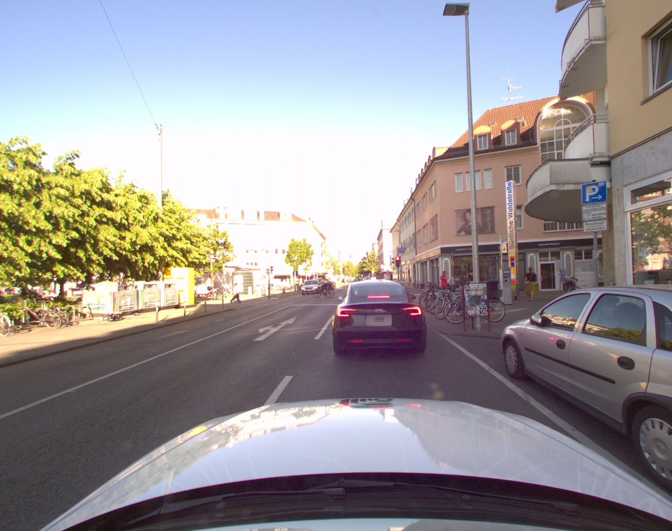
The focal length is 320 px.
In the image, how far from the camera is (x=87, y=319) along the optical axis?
1483 cm

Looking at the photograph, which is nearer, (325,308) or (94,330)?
(94,330)

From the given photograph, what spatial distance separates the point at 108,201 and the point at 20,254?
4935 mm

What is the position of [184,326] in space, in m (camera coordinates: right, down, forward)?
(-5.64, 2.29, 12.63)

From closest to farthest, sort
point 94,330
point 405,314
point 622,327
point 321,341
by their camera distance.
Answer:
point 622,327 < point 405,314 < point 321,341 < point 94,330

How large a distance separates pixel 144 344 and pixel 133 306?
8.17 meters

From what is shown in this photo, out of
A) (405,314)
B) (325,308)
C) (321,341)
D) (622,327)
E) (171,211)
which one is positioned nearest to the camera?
(622,327)

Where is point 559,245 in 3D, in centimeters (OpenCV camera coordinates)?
(1674, -150, 2289)

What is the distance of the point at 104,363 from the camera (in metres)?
6.86

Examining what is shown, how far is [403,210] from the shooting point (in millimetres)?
46584

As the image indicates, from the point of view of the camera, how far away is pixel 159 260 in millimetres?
19570

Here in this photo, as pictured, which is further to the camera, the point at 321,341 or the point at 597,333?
the point at 321,341

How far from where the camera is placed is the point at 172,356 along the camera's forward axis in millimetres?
7117

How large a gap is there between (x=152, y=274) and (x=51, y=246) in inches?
287

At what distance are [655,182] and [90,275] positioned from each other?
22.5 meters

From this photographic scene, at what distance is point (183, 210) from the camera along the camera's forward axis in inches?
917

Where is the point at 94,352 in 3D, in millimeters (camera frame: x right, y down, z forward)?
(-5871, 2104, 8394)

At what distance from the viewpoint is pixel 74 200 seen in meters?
14.1

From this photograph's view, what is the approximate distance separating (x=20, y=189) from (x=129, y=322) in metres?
5.71

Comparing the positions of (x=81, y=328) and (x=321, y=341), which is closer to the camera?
(x=321, y=341)

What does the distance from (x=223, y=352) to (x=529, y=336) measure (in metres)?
5.99

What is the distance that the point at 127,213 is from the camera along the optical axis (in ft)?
55.8

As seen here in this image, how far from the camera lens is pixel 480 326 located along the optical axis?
26.8ft
